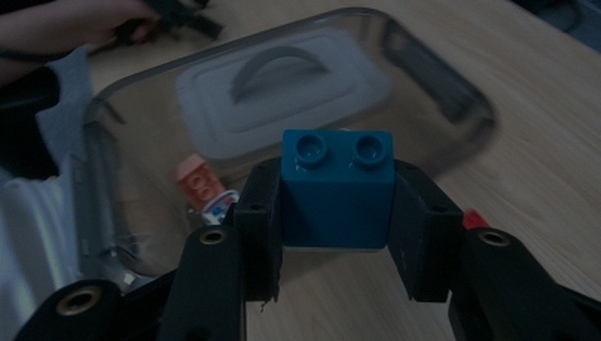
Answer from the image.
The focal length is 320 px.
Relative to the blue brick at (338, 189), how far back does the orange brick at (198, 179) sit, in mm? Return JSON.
{"estimate_mm": 187}
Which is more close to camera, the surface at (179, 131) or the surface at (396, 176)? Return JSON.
{"estimate": "surface at (396, 176)"}
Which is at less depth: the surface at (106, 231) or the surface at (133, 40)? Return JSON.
{"estimate": "surface at (106, 231)"}
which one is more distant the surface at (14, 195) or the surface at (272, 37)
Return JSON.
{"estimate": "surface at (14, 195)"}
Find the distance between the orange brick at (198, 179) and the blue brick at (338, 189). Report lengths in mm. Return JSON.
{"estimate_mm": 212}
